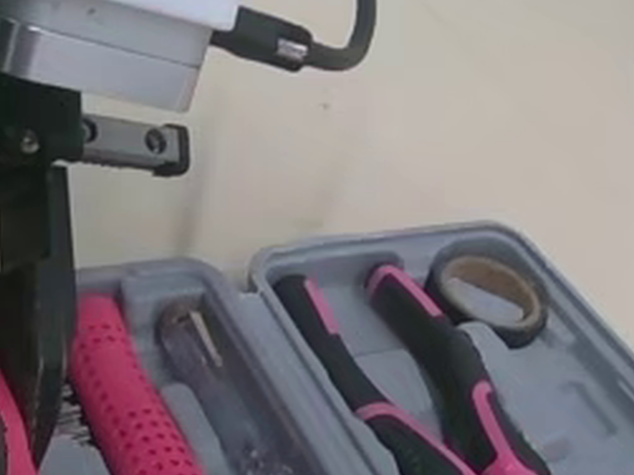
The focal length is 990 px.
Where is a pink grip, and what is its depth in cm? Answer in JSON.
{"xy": [150, 461], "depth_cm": 25.2}
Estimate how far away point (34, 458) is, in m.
0.239
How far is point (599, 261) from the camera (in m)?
0.416
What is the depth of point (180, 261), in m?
0.307
